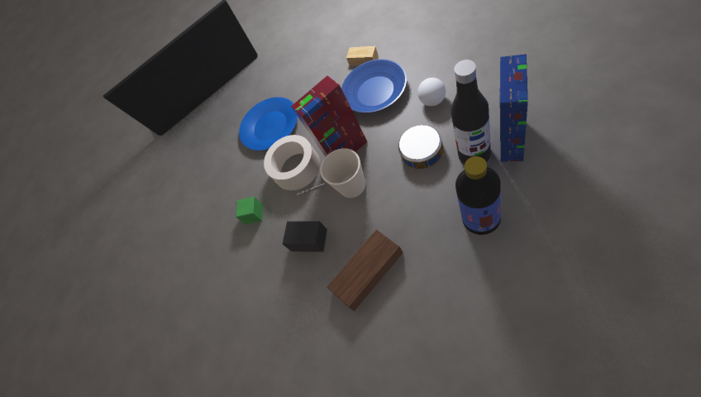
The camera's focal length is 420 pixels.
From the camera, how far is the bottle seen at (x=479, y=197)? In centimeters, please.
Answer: About 61.0 centimetres.
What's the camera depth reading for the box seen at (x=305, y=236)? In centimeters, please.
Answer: About 78.1 centimetres.
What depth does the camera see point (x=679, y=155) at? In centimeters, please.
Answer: About 67.8 centimetres.
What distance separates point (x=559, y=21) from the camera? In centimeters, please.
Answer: About 87.3 centimetres.
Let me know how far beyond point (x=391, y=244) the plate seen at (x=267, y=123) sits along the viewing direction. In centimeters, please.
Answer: About 26.9 centimetres.
